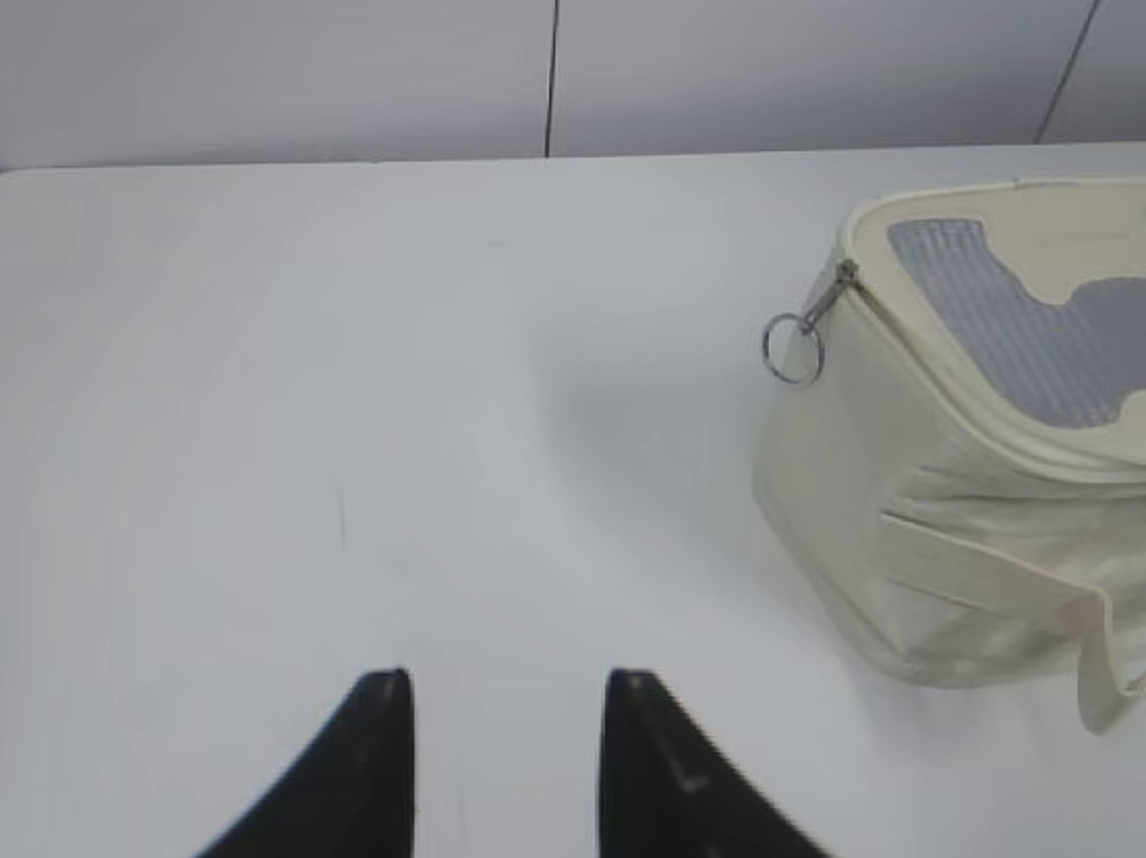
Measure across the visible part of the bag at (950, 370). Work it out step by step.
Real span ~ 19.5 cm
Edges: (950, 191), (950, 684)
Apparent span = 684 - 191 = 493 px
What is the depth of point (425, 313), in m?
0.578
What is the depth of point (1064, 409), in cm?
32.7
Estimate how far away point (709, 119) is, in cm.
72.8
